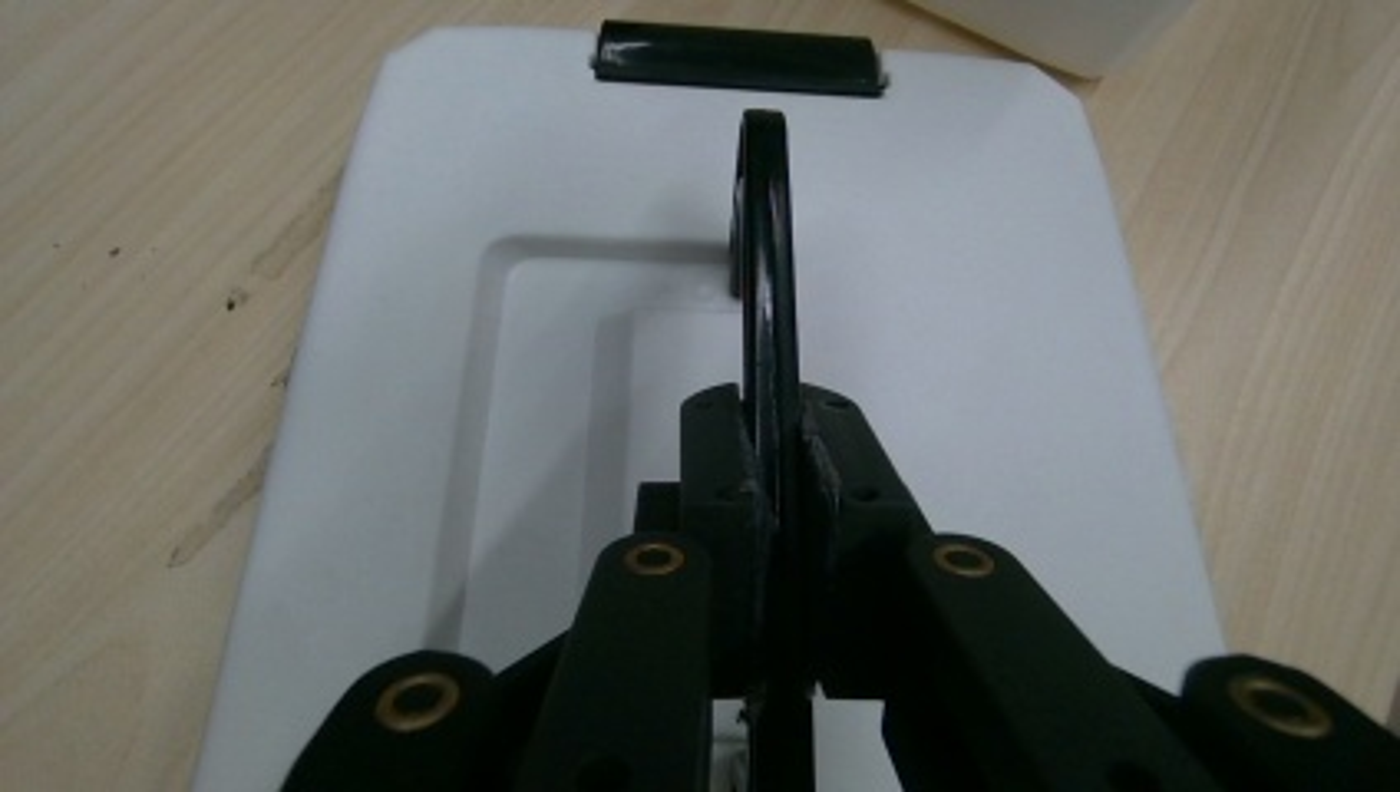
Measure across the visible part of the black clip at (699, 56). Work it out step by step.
Physical size ~ 6.7 cm
Edge pixels: (596, 50), (879, 68)
Size in pixels = sqrt((879 - 596)**2 + (68 - 50)**2) = 284 px
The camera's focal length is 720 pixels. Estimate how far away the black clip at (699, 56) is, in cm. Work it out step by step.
Distance from the camera = focal length * physical size / size in pixels = 720 * 6.7 / 284 = 17.0 cm
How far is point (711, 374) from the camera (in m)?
0.15
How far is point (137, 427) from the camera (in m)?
0.17
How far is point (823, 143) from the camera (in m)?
0.17
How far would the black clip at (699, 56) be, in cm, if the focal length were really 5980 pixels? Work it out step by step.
Distance from the camera = focal length * physical size / size in pixels = 5980 * 6.7 / 284 = 141.1 cm
